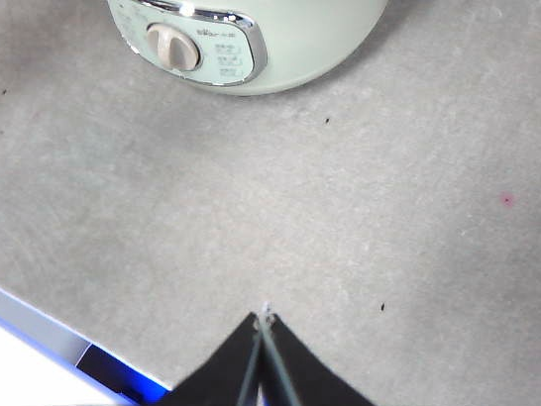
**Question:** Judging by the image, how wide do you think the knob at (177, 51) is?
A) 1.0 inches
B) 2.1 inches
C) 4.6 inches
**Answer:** A

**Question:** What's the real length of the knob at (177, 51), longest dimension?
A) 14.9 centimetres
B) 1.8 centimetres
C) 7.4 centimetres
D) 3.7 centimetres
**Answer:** D

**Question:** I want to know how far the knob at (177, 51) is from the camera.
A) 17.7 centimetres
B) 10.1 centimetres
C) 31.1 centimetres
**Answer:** C

